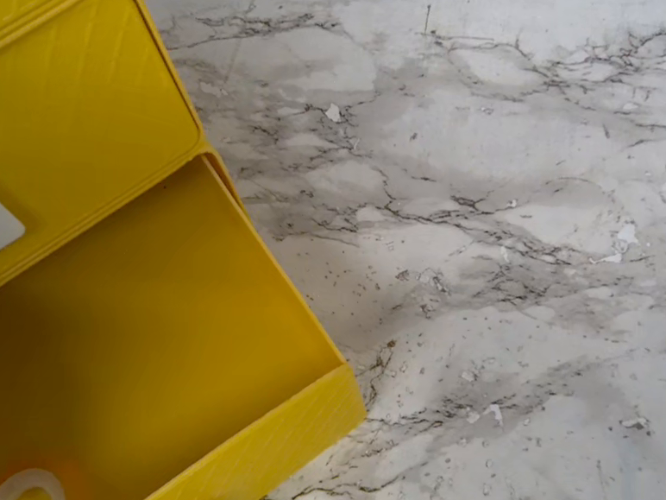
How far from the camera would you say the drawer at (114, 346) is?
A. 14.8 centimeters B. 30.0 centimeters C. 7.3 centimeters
B. 30.0 centimeters
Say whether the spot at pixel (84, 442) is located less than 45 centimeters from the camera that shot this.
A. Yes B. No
A. Yes
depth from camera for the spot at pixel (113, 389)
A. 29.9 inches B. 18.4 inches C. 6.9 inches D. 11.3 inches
D. 11.3 inches
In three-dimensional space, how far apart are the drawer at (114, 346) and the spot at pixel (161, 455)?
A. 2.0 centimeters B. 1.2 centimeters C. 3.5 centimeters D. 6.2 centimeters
D. 6.2 centimeters
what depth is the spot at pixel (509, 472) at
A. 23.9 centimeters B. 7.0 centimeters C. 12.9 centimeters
A. 23.9 centimeters
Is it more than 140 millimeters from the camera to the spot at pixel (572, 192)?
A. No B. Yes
B. Yes
